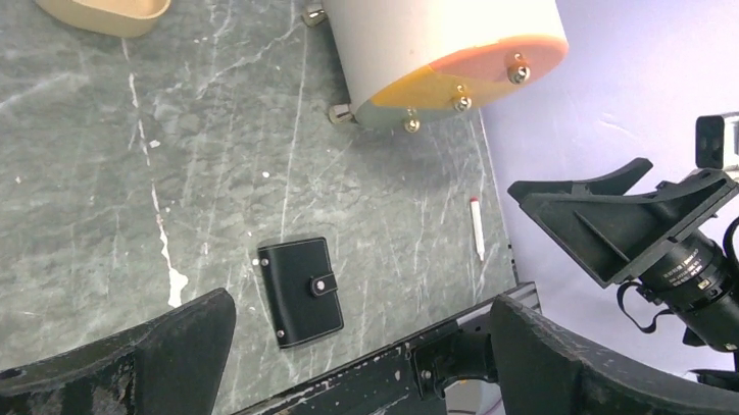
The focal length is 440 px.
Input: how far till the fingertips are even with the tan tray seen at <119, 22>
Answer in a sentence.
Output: For the fingertips to be even with the tan tray seen at <119, 22>, the arm must advance 29.0 centimetres.
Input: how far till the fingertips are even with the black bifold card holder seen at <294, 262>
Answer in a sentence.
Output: For the fingertips to be even with the black bifold card holder seen at <294, 262>, the arm must advance 19.6 centimetres.
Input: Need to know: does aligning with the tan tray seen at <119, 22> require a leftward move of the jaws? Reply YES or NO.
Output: YES.
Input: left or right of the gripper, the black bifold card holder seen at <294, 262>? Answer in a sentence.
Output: With respect to the fingers, the black bifold card holder seen at <294, 262> is located on the left.
